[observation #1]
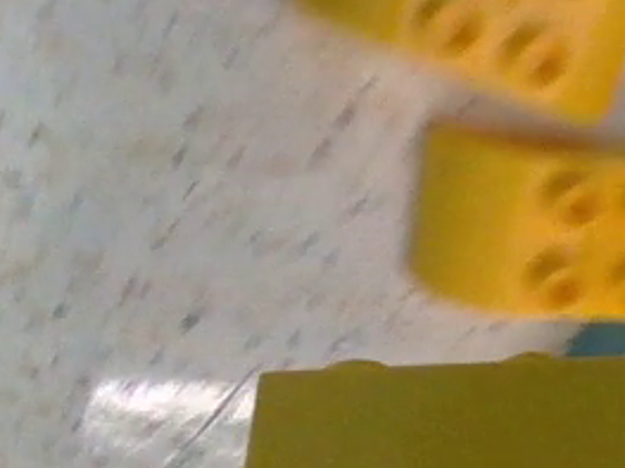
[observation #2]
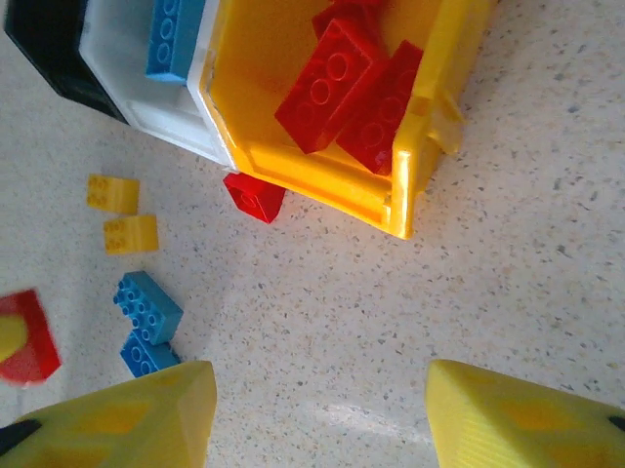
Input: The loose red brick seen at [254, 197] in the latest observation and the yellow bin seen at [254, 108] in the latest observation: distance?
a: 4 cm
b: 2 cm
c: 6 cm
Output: c: 6 cm
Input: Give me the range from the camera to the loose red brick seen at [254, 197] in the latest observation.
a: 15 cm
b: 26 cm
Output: b: 26 cm
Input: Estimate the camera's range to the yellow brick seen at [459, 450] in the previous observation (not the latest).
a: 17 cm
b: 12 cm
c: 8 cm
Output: c: 8 cm
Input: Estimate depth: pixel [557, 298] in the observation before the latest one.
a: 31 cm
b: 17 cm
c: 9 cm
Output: b: 17 cm
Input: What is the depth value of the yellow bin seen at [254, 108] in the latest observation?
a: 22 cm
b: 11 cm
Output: a: 22 cm
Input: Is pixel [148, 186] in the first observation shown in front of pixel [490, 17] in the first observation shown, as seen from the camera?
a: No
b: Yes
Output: a: No
